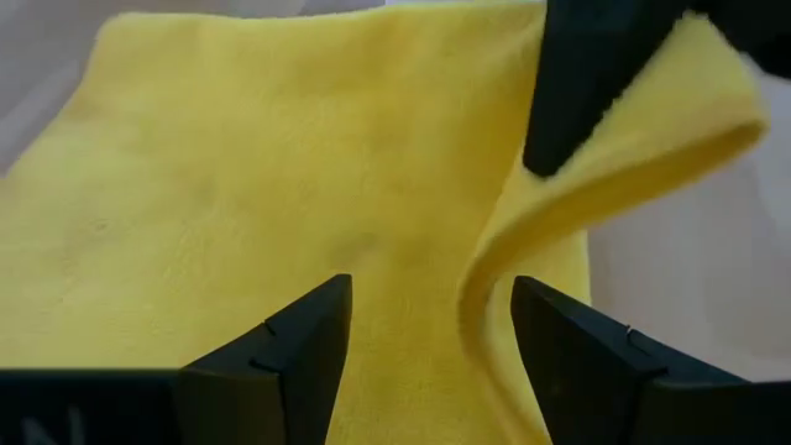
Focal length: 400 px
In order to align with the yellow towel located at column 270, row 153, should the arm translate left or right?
left

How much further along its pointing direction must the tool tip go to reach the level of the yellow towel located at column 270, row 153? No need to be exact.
3 in

